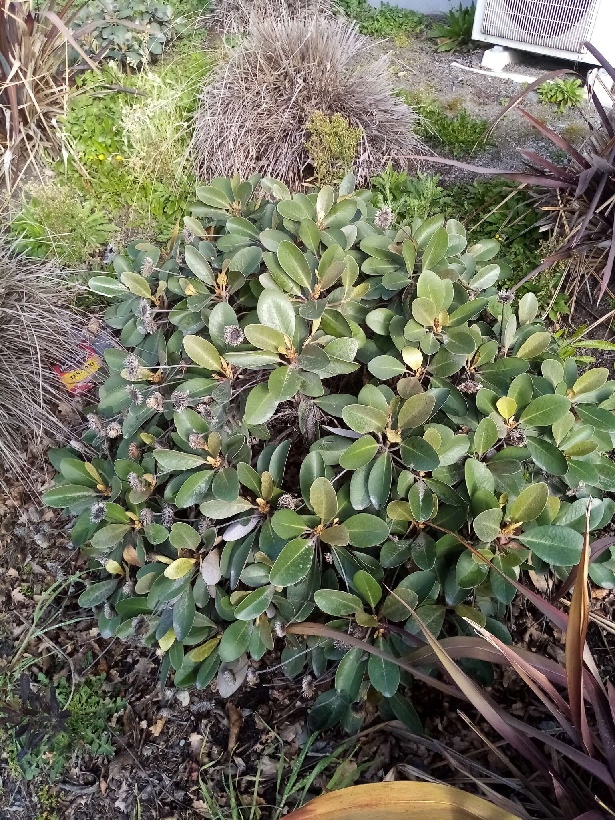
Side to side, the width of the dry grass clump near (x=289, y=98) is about 0.53 m.
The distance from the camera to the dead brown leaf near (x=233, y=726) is 0.93 m.
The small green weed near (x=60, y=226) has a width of 0.26 m.
